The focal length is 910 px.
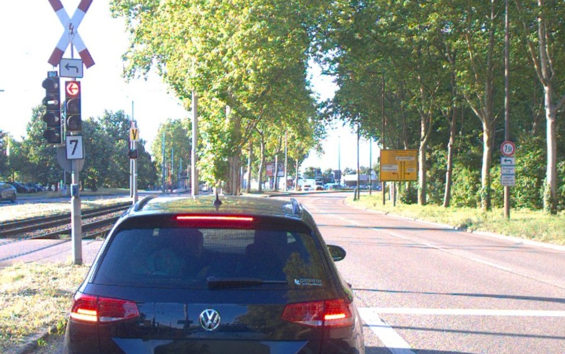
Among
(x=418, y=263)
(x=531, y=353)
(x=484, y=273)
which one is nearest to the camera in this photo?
(x=531, y=353)

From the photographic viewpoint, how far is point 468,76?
5051cm

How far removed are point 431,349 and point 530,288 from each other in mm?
6397

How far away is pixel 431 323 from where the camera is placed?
35.3 ft

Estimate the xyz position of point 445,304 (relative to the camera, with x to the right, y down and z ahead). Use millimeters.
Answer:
(2239, 1665, 12540)

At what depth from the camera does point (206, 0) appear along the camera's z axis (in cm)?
3689

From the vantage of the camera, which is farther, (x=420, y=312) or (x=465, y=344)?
(x=420, y=312)

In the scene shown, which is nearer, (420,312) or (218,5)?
(420,312)

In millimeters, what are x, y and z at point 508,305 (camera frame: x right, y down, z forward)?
(3086, 1679, 12511)

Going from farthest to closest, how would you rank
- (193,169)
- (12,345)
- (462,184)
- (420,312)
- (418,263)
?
(462,184) → (193,169) → (418,263) → (420,312) → (12,345)

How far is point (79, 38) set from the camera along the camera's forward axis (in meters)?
15.3

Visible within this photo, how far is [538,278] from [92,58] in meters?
8.84

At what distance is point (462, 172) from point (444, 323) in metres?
64.6

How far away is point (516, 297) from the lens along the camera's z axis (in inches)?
536

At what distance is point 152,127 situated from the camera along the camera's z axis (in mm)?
27819

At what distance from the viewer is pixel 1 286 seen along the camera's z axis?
12.8 m

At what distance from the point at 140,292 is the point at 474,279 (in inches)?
483

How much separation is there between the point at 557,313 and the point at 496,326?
1.57m

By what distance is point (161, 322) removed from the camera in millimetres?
4647

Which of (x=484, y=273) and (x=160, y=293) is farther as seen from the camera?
(x=484, y=273)

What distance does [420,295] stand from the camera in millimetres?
13408

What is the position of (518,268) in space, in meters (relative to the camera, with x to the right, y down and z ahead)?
(4.90, 1.80, 19.02)

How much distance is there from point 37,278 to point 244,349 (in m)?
9.50
